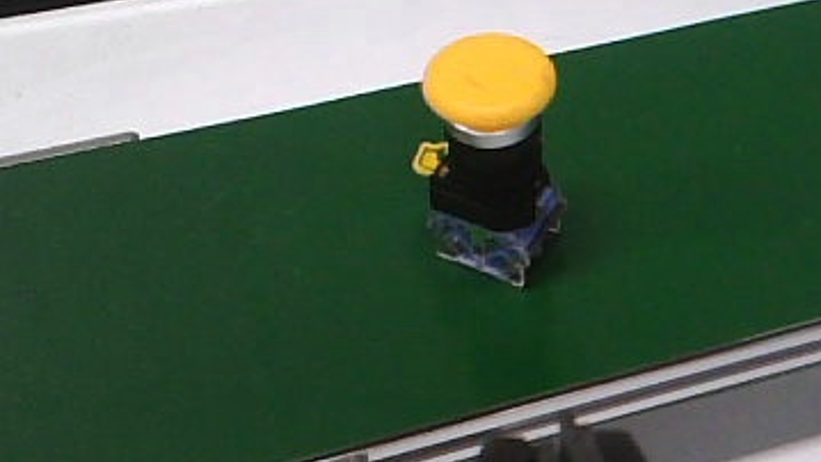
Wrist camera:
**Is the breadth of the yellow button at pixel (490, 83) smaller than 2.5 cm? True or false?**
False

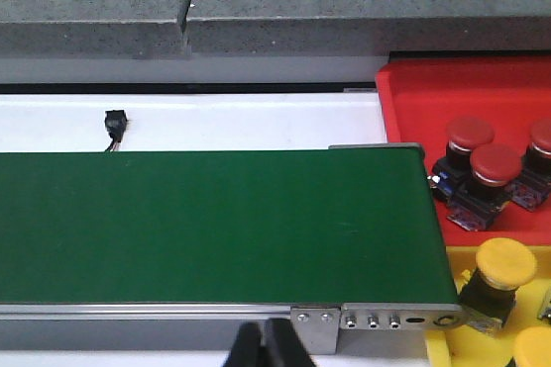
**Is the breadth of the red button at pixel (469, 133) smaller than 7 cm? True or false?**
True

